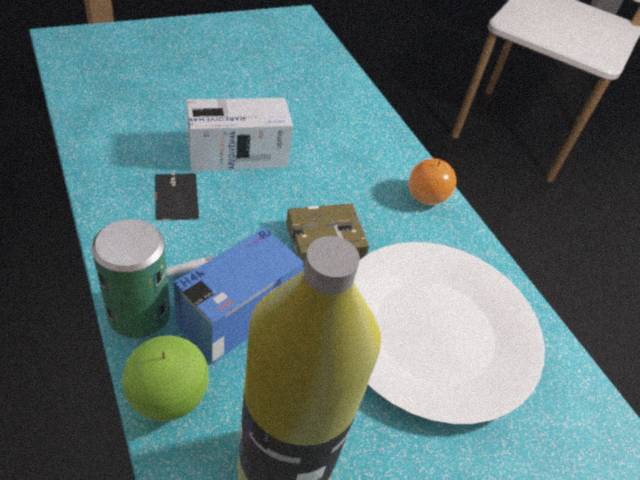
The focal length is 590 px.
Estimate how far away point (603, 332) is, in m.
1.731
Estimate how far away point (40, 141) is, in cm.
194.8
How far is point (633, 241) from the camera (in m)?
2.009
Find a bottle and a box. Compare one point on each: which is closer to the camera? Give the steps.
Bottle: at (306, 368), depth ≈ 35.7 cm
Box: at (231, 292), depth ≈ 59.2 cm
Depths: 35.7 < 59.2
Closer: bottle
